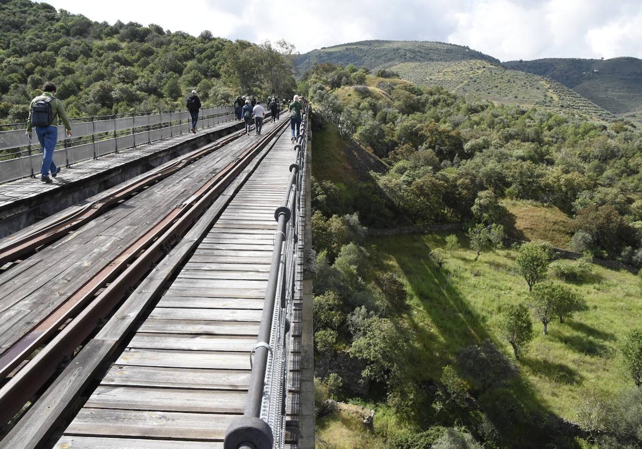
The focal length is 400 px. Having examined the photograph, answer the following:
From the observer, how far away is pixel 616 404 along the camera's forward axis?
17.0 metres

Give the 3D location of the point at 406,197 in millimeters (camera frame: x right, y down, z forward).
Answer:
(8040, -2530, 37781)

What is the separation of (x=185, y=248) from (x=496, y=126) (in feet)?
232

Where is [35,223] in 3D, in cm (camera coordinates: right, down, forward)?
(-520, -2, 733)

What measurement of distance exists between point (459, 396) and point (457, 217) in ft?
79.2

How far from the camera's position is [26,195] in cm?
743

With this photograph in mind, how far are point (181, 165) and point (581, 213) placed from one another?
37941 mm

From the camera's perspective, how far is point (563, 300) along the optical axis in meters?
23.3

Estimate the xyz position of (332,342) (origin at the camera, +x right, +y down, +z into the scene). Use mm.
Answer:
(583, 5979, 20453)

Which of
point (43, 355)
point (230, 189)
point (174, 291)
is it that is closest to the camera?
point (43, 355)

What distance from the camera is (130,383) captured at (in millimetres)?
3021

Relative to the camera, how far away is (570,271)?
29.6 metres

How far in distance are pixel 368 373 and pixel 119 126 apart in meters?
14.8

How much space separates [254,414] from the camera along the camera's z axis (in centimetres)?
151

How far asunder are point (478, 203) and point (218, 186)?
33.9 m

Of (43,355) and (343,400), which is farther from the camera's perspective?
(343,400)

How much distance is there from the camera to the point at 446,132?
54406mm

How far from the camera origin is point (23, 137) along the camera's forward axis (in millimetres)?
9891

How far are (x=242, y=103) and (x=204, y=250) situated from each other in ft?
86.9

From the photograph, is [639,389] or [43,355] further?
[639,389]

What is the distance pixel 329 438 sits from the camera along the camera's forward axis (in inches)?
613

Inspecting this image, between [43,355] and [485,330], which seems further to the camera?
[485,330]

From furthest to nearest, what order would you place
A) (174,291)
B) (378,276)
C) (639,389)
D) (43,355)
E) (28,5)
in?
(28,5), (378,276), (639,389), (174,291), (43,355)
